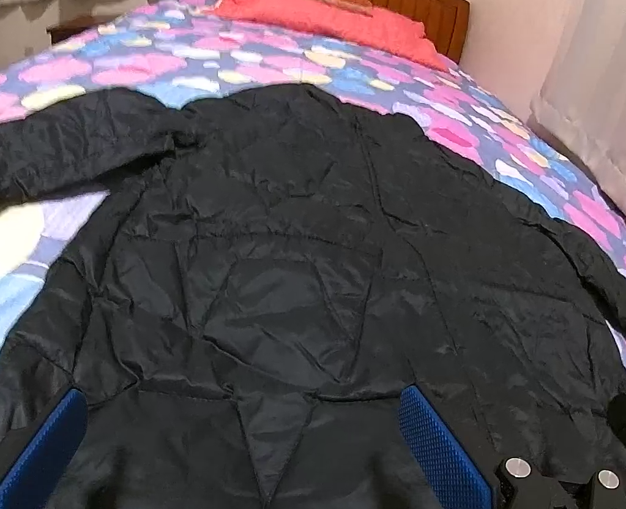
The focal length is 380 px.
Query: Of the black quilted jacket at column 305, row 286 and the surface at column 133, row 506, which is a longer way from the camera? Answer in a sentence.
Result: That's the black quilted jacket at column 305, row 286.
Query: What distance is the surface at column 260, row 302 from the camera at? Answer in a sentence.
Result: It's 0.218 meters away.
Query: Can you estimate how far the black quilted jacket at column 305, row 286 is from the surface at column 7, row 406? Tell me briefly.
Result: Roughly 0.180 meters.
Query: Give me the range from the camera to the surface at column 15, row 185. Tell me briefly.
Result: 0.239 meters, roughly.
